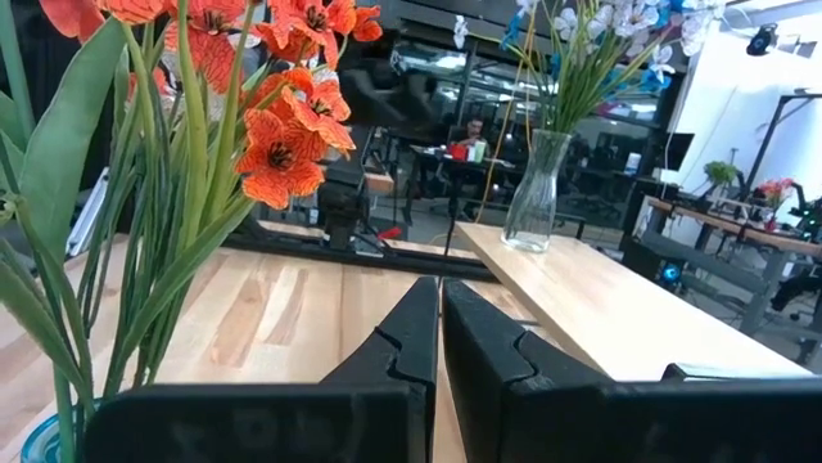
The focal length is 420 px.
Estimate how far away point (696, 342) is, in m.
0.341
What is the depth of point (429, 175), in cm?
407.4
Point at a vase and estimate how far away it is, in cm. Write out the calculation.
Pixel: (529, 220)
Endpoints: (519, 186), (557, 195)
Apparent size = sqrt((557 - 519)^2 + (195 - 186)^2) = 39 px
Actual size: about 4.6 cm
Distance = focal length * actual size / apparent size = 420 * 4.6 / 39 = 49.5 cm
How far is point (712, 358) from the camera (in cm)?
31.7
